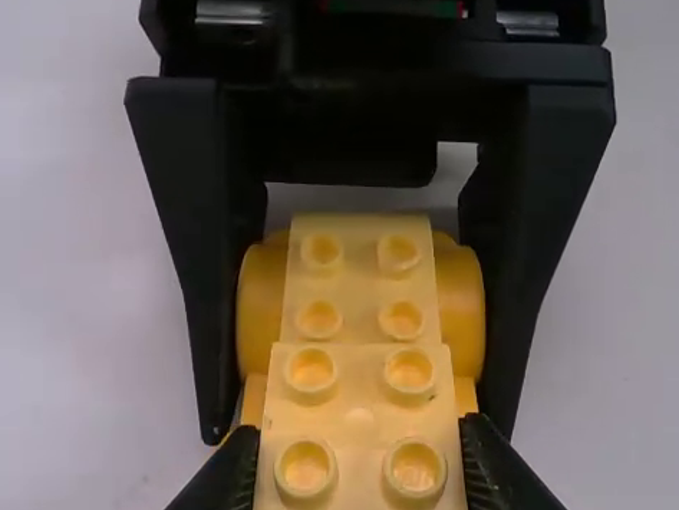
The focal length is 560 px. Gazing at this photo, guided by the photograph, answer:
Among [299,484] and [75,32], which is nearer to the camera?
[299,484]

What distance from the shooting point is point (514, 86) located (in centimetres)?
11.0

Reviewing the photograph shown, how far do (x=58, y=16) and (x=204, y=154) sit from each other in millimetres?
206

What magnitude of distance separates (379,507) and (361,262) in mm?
51

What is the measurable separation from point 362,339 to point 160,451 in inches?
2.56

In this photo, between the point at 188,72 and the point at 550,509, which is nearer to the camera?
the point at 550,509

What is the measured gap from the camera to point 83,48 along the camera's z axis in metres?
0.25

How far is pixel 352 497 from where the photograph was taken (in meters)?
0.08

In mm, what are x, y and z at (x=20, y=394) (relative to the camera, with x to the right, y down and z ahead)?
(-83, 36, 148)

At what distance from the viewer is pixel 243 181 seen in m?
0.13

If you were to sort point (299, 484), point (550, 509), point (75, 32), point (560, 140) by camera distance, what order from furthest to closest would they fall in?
point (75, 32)
point (560, 140)
point (299, 484)
point (550, 509)

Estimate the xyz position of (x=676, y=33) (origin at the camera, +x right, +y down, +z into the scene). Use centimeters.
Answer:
(15.4, -10.1, 24.8)

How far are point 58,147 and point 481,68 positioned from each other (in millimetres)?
164

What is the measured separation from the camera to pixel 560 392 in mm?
145

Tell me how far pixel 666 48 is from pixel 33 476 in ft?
0.93

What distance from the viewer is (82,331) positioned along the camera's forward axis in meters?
0.16

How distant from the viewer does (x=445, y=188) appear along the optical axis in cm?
19.1

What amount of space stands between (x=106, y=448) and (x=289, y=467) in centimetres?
7.4

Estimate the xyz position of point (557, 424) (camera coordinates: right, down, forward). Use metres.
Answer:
(0.055, 0.043, 0.140)

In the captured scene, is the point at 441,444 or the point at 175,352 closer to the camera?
the point at 441,444

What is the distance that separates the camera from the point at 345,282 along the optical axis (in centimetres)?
11.7

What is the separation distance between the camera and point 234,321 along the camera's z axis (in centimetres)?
12.5

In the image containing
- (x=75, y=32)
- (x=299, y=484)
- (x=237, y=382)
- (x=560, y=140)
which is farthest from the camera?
(x=75, y=32)
